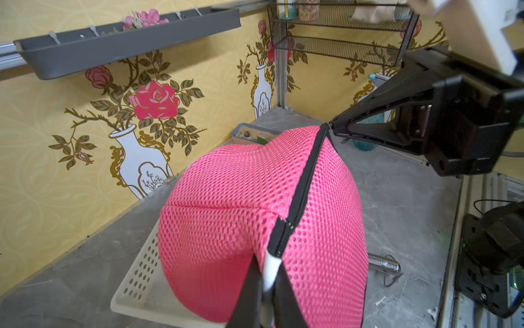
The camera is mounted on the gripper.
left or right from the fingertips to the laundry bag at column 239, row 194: left
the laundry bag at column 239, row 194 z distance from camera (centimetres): 11.9
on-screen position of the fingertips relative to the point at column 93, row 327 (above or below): above
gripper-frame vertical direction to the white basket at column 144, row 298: down
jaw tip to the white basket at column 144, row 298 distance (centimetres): 44.5
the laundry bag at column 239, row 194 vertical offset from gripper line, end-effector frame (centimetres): 1.5 up
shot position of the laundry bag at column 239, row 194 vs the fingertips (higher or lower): higher
